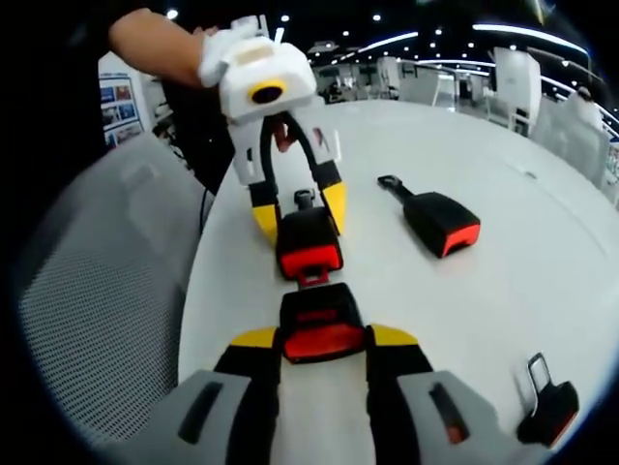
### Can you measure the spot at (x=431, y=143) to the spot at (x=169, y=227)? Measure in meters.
~0.526 m

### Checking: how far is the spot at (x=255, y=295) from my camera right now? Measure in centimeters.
~16.3 cm

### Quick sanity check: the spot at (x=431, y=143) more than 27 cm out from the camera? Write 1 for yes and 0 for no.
1

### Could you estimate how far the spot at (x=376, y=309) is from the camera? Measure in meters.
~0.134 m

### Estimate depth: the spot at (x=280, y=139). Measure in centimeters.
~19.7 cm

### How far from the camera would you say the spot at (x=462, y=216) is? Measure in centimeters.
~14.3 cm

